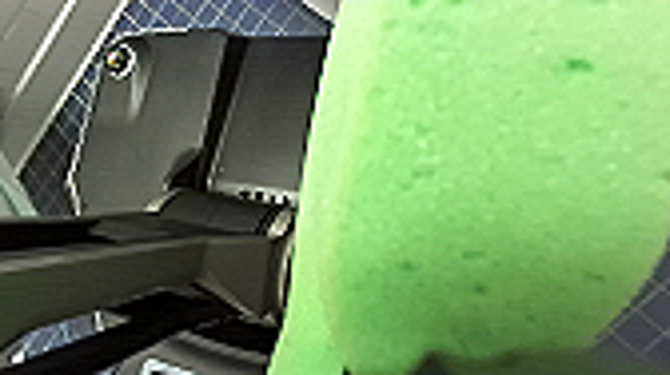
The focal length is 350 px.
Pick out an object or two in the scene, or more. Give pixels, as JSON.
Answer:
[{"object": "bright green soft sponge", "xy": [480, 181]}]

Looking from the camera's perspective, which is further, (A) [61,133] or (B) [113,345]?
(A) [61,133]

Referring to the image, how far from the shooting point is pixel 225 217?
0.36 metres

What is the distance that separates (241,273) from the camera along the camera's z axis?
0.939ft

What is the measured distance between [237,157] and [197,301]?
0.865ft

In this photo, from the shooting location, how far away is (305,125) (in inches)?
19.01

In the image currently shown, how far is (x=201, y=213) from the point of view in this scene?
372 millimetres

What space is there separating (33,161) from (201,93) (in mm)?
826

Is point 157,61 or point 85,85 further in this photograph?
point 85,85

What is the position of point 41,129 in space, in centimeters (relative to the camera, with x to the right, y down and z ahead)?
(-82.6, -17.8, 100.7)

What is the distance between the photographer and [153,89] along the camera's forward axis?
52.8 centimetres

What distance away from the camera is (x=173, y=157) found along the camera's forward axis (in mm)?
494

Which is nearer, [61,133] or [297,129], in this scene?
[297,129]

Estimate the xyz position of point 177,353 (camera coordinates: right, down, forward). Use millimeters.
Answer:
(-188, 206, 440)

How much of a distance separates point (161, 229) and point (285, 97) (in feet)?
0.97

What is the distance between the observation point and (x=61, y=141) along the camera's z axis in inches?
38.04

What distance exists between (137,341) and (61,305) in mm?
73

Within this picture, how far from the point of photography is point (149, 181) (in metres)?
0.50
